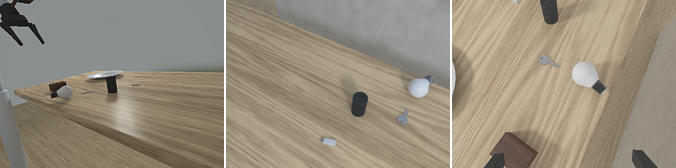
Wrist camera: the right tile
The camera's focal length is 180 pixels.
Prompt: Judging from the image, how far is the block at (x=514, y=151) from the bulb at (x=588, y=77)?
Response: about 203 millimeters

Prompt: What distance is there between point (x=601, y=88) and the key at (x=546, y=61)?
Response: about 146 millimeters

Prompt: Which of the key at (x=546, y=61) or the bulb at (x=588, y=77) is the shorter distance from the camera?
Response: the bulb

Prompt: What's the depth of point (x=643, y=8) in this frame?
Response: about 451 millimeters

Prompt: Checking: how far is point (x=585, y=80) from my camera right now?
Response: about 360 millimeters

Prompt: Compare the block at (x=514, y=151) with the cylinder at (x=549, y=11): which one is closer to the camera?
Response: the block

